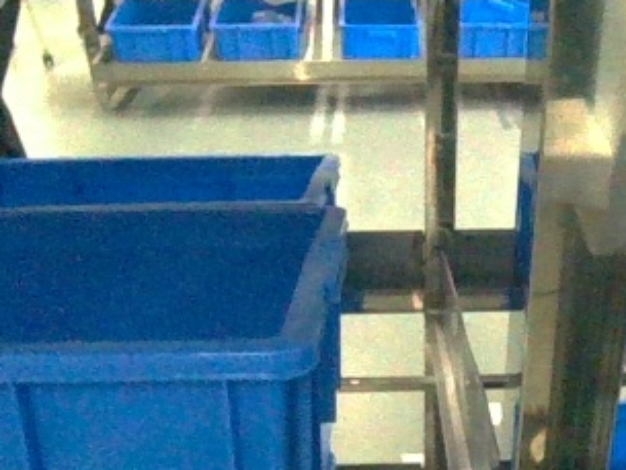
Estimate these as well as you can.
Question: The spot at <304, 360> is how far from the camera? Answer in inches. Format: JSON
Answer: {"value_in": 15.4}

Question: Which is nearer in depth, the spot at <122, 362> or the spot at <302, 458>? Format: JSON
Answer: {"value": "spot at <122, 362>"}

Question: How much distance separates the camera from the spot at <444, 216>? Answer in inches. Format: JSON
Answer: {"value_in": 42.2}

